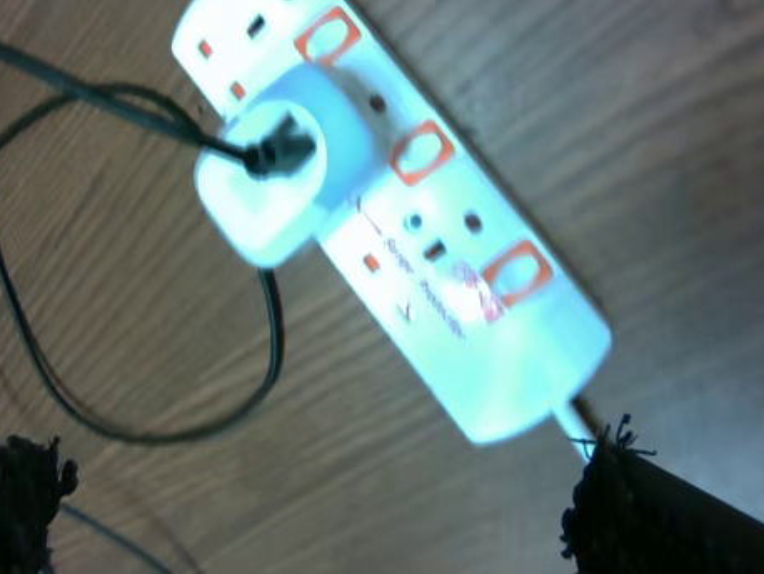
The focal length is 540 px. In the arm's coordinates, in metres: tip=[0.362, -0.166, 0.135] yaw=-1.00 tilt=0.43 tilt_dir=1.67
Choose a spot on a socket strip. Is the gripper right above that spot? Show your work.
Socket strip: pixel (486, 314)
Spot straight below the gripper: (444, 299)
Gap right in the image ≈ 0.015 m
Gap up in the image ≈ -0.004 m
Image right, in the arm's axes = (cos(yaw), sin(yaw)) = (cos(-1.00), sin(-1.00)) = (0.540, -0.841)
Image up, in the arm's axes = (-sin(yaw), cos(yaw)) = (0.841, 0.540)
Move = gap right * image right + gap up * image up = 0.015 * (0.540, -0.841) + (-0.004) * (0.841, 0.540) = (0.005, -0.015) m
Goal = tip + move = (0.362, -0.166) + (0.005, -0.015) = (0.367, -0.181) m
Distance to move = sqrt(0.005^2 + (-0.015)^2) = 0.016 m
Lined up (within 0.02 m)? 0.016 < 0.02, so yes
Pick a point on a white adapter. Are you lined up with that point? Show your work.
White adapter: pixel (271, 212)
Spot straight below the gripper: (444, 299)
Gap right in the image ≈ -0.054 m
Gap up in the image ≈ 0.032 m
Image right, in the arm's axes = (cos(yaw), sin(yaw)) = (cos(-1.00), sin(-1.00)) = (0.540, -0.841)
Image up, in the arm's axes = (-sin(yaw), cos(yaw)) = (0.841, 0.540)
Move = gap right * image right + gap up * image up = -0.054 * (0.540, -0.841) + 0.032 * (0.841, 0.540) = (-0.002, 0.063) m
Goal = tip + move = (0.362, -0.166) + (-0.002, 0.063) = (0.360, -0.103) m
Distance to move = sqrt((-0.002)^2 + 0.063^2) = 0.063 m
Lined up (within 0.02 m)? 0.063 >= 0.02, so no
